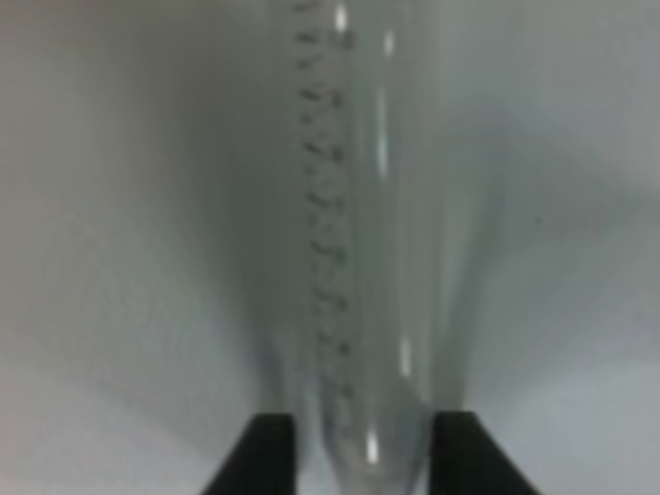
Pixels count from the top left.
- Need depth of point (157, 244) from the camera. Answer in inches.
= 4.7
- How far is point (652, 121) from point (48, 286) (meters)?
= 0.088
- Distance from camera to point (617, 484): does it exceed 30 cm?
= No.
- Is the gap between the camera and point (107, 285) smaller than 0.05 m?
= No.
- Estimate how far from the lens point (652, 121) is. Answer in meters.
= 0.113
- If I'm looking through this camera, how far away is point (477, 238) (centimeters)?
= 11.8
